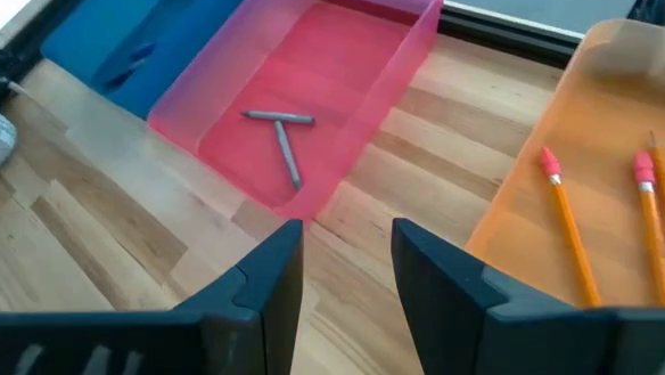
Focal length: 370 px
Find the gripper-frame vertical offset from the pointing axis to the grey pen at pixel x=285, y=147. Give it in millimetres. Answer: Down by 50mm.
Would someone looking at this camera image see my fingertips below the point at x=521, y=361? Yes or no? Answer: No.
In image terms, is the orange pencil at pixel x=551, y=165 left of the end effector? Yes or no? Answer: No.
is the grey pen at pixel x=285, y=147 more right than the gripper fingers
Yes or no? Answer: No.
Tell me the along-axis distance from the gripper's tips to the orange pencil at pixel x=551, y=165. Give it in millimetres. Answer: About 173mm.
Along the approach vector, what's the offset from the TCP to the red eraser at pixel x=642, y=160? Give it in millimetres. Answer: About 161mm.
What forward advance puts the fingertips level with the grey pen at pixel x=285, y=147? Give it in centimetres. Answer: About 25.3cm.
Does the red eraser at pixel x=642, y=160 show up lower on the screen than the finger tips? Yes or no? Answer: No.
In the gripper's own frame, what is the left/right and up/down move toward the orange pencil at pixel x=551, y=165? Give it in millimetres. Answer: Right by 172mm / down by 40mm.
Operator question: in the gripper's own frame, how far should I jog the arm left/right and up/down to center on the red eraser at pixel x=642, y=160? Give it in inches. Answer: Right by 9.1in / down by 1.2in.
